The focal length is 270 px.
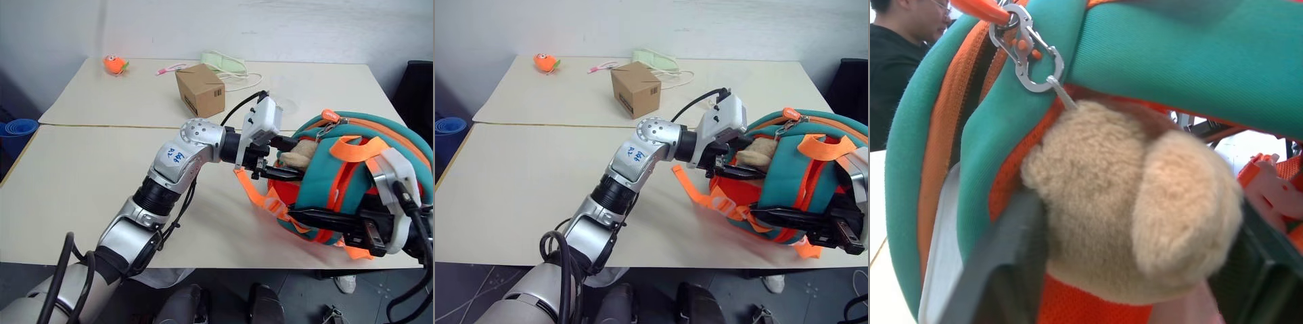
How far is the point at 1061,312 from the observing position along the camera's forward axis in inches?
3.88

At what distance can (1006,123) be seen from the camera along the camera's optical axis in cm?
8.2

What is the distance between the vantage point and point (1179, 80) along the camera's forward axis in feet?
0.251

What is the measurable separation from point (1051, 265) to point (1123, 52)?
0.068 m

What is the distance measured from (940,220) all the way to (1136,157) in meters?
0.080

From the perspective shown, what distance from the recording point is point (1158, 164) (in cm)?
6.8

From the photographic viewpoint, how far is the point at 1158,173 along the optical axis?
6.7 centimetres

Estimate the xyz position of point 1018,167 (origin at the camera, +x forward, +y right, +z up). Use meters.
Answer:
(0.084, -0.022, -0.001)

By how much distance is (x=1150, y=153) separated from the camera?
2.87 inches

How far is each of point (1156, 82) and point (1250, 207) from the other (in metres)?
0.043

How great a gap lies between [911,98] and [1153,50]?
0.088m

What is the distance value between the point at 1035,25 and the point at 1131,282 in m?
0.083

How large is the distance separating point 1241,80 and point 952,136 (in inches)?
3.89

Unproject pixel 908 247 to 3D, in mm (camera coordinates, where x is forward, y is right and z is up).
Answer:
(110, -74, -35)

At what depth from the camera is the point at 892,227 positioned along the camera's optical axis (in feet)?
0.361

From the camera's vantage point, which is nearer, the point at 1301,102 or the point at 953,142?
the point at 1301,102

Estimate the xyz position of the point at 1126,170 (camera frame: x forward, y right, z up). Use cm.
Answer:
(7.2, 1.1, -0.2)

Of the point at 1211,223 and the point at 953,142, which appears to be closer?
the point at 1211,223

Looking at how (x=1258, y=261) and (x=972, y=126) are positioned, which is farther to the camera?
(x=972, y=126)

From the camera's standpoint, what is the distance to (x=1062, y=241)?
0.252 ft

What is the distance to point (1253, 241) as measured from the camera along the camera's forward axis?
6.2 centimetres
